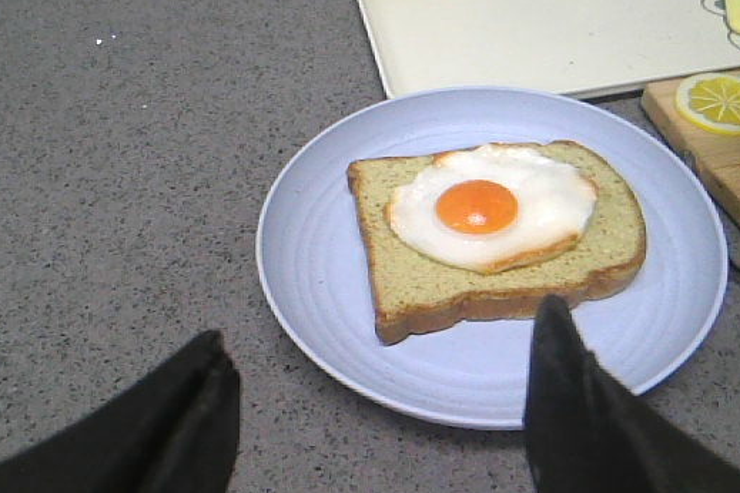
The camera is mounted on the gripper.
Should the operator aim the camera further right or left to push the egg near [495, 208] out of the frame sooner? Left.
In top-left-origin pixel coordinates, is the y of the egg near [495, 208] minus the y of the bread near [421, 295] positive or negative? Negative.
